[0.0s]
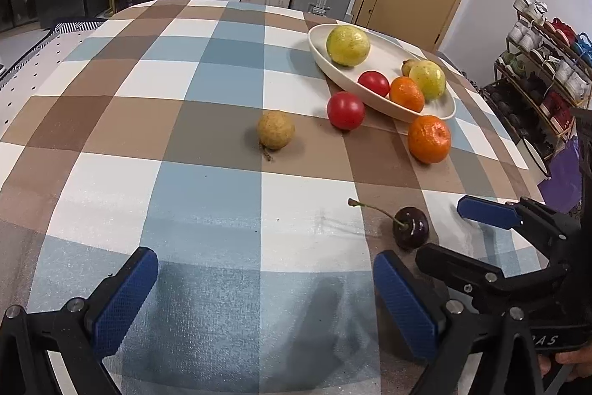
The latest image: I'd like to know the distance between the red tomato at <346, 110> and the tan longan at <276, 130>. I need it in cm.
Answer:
approx 6.3 cm
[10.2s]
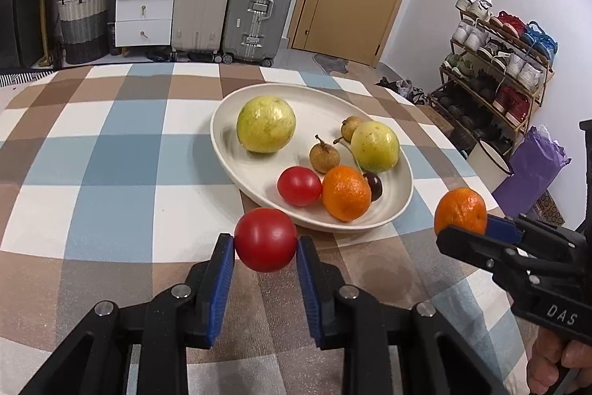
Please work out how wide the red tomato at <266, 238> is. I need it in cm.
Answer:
2.9 cm wide.
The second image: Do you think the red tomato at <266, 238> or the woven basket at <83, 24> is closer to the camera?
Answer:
the red tomato
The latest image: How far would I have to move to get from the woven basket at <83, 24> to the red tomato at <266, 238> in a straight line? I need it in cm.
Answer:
I get 164.9 cm.
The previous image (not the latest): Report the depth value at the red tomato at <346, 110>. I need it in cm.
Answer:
Around 18.7 cm.
